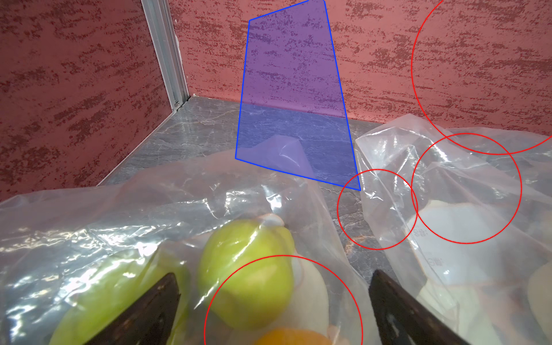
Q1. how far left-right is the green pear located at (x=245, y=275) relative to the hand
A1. 1.9 centimetres left

